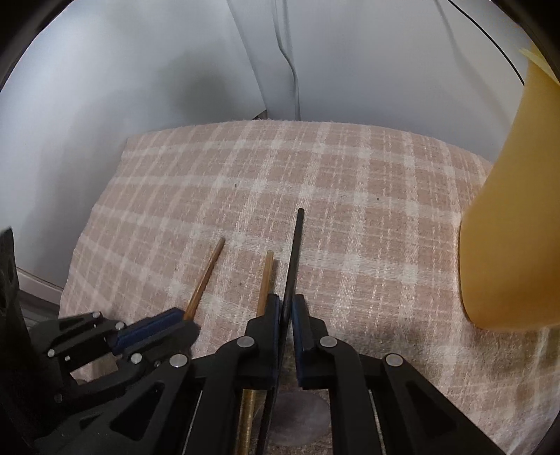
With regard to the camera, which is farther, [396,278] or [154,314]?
[154,314]

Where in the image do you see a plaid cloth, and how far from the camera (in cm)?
(350,195), 14.5 cm

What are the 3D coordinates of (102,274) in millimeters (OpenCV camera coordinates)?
(-193, 34, 171)

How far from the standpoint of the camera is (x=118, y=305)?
0.15 metres

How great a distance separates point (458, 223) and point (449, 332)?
3.07 inches

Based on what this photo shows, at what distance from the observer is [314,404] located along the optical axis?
9.6 cm

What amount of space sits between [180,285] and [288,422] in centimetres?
11.9

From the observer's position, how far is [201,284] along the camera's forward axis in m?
0.14

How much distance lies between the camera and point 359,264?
125 millimetres

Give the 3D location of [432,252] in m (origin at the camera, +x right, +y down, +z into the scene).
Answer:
(0.099, 0.006, 0.116)

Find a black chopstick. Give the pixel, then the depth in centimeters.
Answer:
(295,245), 13.9 centimeters

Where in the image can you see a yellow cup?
(508, 226)

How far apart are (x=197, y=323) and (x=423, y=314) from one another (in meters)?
0.14

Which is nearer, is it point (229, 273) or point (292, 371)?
point (292, 371)

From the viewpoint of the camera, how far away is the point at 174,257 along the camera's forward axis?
15.6cm

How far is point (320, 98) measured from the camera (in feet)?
1.05

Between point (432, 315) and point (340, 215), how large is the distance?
9.0 cm

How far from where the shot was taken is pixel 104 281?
0.545 ft

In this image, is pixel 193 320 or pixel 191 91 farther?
pixel 191 91

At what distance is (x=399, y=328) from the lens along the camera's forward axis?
0.10 m
